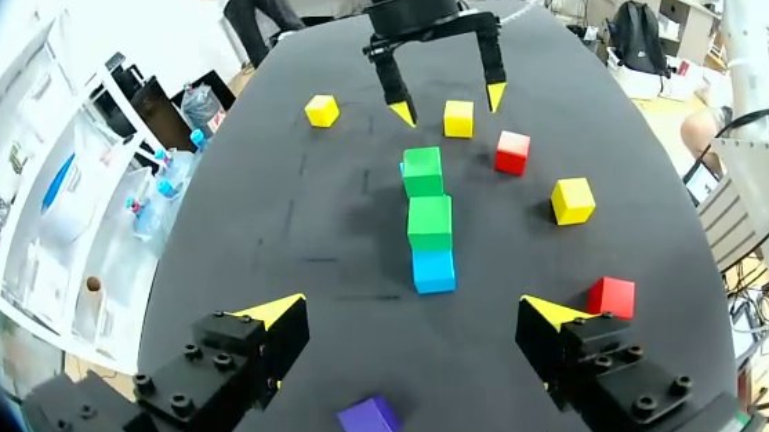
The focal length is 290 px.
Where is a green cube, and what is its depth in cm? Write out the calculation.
Pixel: (430, 222)
Edges: (428, 197), (430, 251)
Apparent size = sqrt((430 - 428)**2 + (251 - 197)**2) = 54 px
True size ~ 3.8 cm
Distance = focal length * true size / apparent size = 290 * 3.8 / 54 = 20.4 cm
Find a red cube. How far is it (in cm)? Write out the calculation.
Pixel: (512, 152)
Edges: (508, 173), (516, 133)
Apparent size = sqrt((516 - 508)**2 + (173 - 133)**2) = 41 px
True size ~ 4.0 cm
Distance = focal length * true size / apparent size = 290 * 4.0 / 41 = 28.3 cm
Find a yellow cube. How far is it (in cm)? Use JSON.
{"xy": [573, 204], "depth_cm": 21.7}
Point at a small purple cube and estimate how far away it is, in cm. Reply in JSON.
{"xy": [372, 423], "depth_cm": 14.6}
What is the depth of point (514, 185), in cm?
27.4
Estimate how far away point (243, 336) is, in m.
0.062
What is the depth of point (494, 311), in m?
0.209
